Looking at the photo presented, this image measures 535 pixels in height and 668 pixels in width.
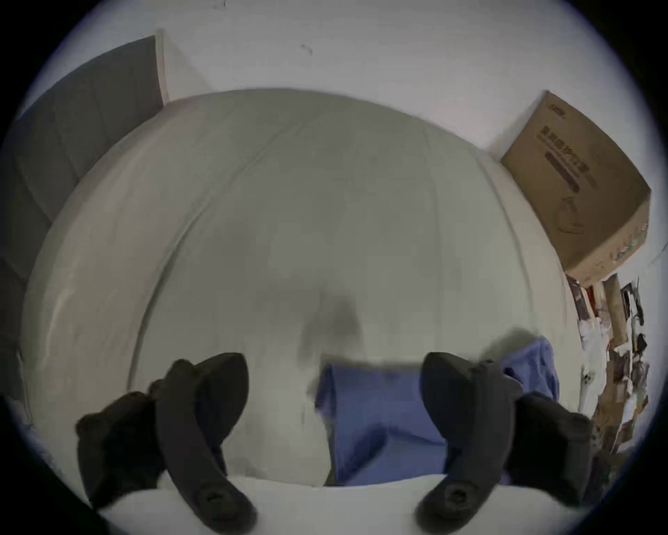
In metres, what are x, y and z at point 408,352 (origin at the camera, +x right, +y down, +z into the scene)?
(0.059, 0.067, 0.142)

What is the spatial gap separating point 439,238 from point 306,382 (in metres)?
0.204

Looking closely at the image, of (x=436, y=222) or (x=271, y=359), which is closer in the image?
(x=271, y=359)

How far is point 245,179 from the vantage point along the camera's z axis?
206 mm

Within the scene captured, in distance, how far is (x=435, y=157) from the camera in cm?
33.6

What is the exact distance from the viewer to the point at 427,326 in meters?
0.156

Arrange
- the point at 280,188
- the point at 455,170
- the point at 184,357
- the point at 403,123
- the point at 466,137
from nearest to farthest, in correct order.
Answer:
the point at 184,357
the point at 280,188
the point at 455,170
the point at 403,123
the point at 466,137

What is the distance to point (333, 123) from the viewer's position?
1.072 feet

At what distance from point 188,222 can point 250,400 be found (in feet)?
0.574

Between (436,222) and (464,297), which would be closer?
(464,297)

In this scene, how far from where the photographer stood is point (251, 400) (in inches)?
4.19

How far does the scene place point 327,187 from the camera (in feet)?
0.713

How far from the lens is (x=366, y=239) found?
0.620 ft

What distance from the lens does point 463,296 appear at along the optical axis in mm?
178

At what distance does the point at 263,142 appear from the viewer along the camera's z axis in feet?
0.831

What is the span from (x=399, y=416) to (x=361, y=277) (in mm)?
116

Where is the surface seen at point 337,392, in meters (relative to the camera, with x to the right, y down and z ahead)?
(0.002, 0.083, 0.116)

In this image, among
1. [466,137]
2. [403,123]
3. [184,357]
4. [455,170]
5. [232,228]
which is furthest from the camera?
[466,137]

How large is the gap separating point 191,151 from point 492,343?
48.5cm

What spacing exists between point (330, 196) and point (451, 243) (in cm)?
15.4

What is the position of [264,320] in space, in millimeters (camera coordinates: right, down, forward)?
(-51, 38, 136)

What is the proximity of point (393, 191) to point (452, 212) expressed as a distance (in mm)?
94

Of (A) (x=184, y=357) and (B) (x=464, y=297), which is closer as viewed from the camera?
(A) (x=184, y=357)
